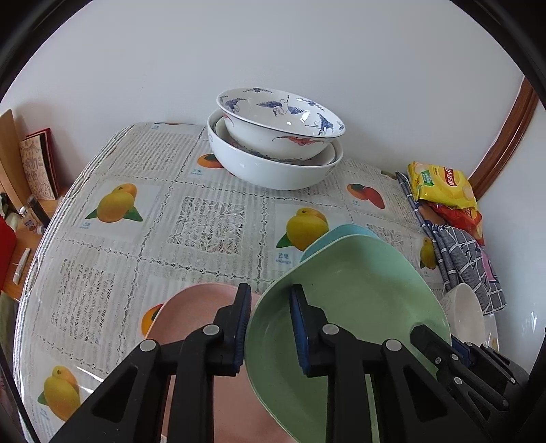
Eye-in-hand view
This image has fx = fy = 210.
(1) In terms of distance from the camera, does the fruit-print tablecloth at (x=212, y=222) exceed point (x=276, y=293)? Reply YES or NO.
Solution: YES
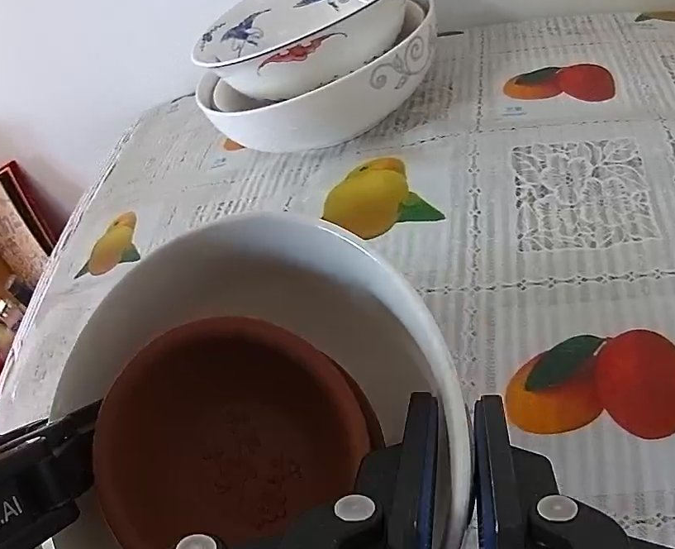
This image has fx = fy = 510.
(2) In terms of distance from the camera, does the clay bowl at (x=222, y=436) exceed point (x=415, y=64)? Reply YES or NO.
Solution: NO
